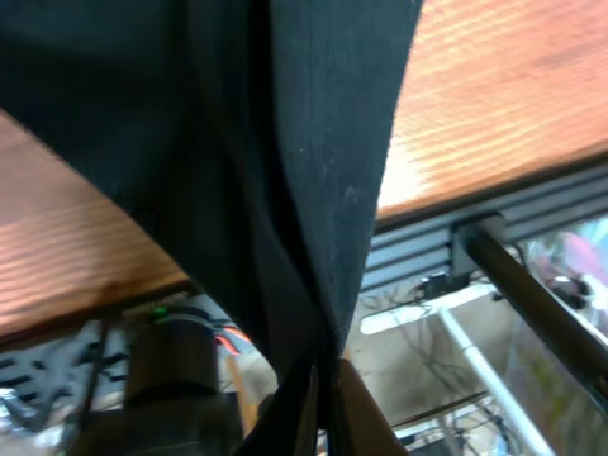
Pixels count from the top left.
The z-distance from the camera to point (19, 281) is 28.8 cm.
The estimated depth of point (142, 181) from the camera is 24.6 cm.
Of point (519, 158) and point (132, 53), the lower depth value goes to point (132, 53).
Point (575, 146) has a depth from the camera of 32.4 cm.
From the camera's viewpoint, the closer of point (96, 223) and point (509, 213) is point (96, 223).
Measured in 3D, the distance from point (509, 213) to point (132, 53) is 28.9 cm.
